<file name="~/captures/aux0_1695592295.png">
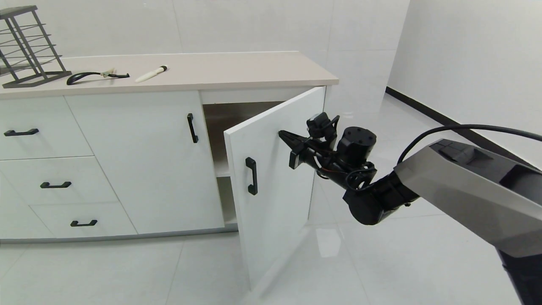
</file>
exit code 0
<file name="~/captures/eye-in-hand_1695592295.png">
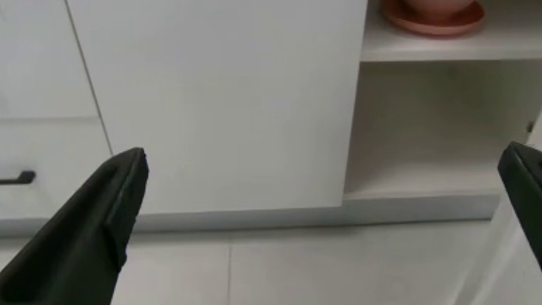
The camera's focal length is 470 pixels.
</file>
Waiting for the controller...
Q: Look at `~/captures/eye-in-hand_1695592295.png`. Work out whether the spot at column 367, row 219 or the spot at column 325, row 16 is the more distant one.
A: spot at column 367, row 219
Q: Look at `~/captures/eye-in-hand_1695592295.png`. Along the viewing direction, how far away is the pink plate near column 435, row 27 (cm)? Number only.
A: 73.7
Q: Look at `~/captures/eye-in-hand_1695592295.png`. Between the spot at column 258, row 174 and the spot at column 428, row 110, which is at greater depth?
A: spot at column 428, row 110
